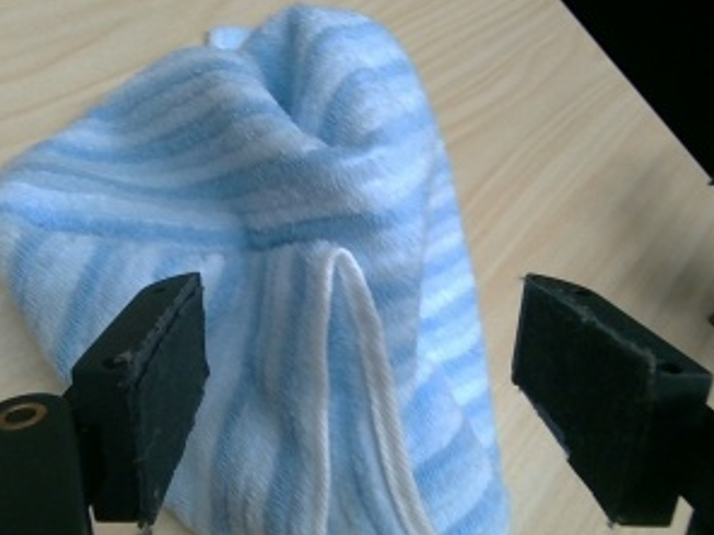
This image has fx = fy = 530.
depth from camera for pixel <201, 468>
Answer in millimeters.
Approximately 146 mm.
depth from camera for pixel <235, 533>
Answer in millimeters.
Approximately 148 mm.
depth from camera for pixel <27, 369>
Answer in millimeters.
Approximately 156 mm.
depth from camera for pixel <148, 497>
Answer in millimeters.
Approximately 70 mm.
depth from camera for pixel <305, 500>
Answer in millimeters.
Approximately 137 mm.
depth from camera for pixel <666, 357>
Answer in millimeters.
Approximately 72 mm.
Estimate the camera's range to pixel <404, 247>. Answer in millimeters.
Approximately 135 mm.
